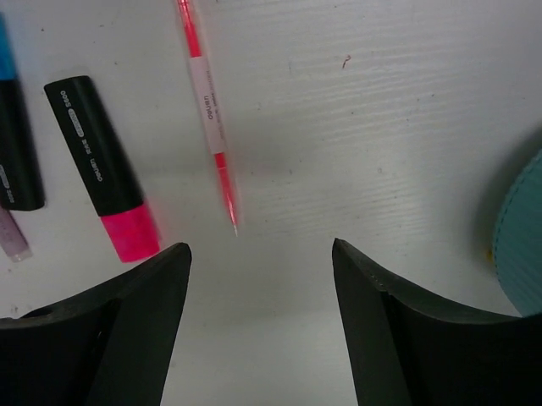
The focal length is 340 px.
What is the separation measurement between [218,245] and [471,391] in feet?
0.568

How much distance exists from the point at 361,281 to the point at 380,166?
104mm

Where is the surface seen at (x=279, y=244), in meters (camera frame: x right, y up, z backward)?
(0.004, -0.025, -0.211)

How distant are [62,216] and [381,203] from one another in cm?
19.5

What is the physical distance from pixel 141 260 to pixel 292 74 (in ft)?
0.486

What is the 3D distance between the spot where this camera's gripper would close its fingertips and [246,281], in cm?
8.1

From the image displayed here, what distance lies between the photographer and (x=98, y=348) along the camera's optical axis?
0.072 metres

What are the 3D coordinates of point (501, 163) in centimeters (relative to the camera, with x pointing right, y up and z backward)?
(12.9, 2.4, -18.6)

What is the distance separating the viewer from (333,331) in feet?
0.786

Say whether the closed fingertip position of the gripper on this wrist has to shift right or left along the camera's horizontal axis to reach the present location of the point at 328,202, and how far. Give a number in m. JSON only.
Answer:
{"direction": "right", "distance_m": 0.038}

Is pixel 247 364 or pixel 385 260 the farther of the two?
pixel 247 364

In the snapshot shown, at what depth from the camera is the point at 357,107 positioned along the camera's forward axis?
0.577ft

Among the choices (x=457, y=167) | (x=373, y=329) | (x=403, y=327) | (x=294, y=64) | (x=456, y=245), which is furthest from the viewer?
(x=456, y=245)

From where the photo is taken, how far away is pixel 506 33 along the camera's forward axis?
160mm

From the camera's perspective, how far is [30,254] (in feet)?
0.713

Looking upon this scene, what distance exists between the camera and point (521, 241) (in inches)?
6.16

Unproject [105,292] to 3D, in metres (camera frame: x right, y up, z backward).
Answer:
(-0.045, -0.023, -0.090)

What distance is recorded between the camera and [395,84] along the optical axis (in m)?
0.170

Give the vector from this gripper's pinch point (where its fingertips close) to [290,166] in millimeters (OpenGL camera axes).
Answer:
(16, 41, -41)

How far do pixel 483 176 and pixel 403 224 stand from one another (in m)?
0.052

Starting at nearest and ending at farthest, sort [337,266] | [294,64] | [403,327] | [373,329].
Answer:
[403,327] < [373,329] < [337,266] < [294,64]

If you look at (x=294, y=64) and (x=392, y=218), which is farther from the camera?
(x=392, y=218)

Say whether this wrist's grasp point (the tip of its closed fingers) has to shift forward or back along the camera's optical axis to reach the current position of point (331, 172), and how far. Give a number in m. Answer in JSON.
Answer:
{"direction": "forward", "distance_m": 0.042}

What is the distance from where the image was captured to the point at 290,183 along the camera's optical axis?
19.4cm

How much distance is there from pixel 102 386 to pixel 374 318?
6.7 centimetres

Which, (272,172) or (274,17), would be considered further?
(272,172)

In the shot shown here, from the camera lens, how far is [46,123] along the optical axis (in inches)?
7.18
